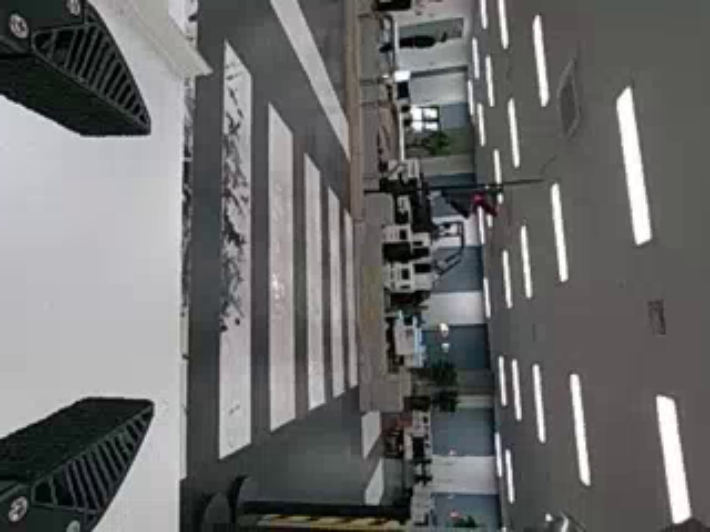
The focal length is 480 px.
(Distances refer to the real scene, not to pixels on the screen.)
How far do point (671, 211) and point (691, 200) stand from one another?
0.894 feet

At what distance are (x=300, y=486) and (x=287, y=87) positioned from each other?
3.115 metres

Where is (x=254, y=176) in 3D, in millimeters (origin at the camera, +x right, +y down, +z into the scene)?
(-640, -567, 3007)

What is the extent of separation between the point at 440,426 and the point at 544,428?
6626 mm

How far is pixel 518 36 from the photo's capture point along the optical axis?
785.2cm

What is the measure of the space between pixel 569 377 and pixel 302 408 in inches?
161.68

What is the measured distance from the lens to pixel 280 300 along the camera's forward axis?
132.60 inches

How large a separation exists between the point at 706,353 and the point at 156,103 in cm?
359.7

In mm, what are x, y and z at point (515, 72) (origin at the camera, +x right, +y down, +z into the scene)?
(2708, -3291, 8272)

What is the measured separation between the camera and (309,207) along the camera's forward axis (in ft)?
14.219

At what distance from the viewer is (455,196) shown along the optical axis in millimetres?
6568

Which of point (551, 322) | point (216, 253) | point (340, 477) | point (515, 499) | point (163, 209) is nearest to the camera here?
point (163, 209)

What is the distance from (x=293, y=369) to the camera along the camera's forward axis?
3593mm

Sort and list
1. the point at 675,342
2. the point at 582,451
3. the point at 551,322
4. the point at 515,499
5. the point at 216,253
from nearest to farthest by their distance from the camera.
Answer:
the point at 216,253 → the point at 675,342 → the point at 582,451 → the point at 551,322 → the point at 515,499

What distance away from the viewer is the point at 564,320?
20.927 ft

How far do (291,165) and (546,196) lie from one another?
14.513 ft

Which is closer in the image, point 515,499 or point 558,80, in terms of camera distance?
point 558,80

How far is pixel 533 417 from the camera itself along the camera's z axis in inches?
336.12

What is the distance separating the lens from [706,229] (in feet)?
9.967

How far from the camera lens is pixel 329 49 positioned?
5.752m

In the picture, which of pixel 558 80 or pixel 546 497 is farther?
pixel 546 497

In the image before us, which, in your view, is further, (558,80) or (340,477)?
(558,80)

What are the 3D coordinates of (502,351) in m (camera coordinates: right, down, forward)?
(3.574, 2.084, 11.965)
